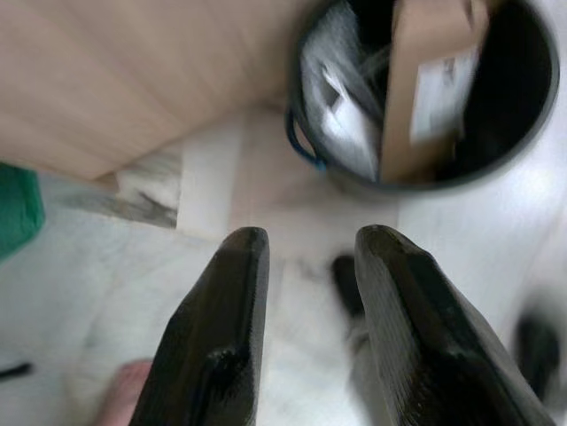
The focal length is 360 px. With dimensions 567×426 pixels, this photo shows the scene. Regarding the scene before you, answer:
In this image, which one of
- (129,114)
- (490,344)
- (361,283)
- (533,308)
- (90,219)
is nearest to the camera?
(490,344)

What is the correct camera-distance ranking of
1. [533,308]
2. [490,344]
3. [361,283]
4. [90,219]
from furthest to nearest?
[90,219] > [533,308] > [361,283] > [490,344]

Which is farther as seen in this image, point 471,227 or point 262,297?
point 471,227

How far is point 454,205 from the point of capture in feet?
2.07

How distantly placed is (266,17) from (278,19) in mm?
21

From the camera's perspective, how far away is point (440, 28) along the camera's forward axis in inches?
15.38

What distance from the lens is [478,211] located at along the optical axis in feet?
2.04

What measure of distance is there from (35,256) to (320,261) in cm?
64.6

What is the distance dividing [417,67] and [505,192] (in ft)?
1.11

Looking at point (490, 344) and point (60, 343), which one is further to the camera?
point (60, 343)

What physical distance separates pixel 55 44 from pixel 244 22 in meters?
0.21

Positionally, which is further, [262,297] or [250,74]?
[250,74]

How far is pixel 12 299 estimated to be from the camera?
0.82 meters

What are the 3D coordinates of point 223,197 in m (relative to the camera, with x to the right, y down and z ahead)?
(-0.122, -0.036, 0.706)

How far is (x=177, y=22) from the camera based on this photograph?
0.39 meters

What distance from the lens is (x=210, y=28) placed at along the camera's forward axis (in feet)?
1.39

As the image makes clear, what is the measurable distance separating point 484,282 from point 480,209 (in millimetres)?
127

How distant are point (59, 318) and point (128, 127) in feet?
1.65

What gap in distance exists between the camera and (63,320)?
0.77 meters

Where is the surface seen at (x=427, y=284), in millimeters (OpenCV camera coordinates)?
(26, 13, 66)

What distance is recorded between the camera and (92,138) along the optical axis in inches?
20.36

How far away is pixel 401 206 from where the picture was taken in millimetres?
645

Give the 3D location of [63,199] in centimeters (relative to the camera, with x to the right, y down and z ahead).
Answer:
(-49.1, -3.7, 78.3)
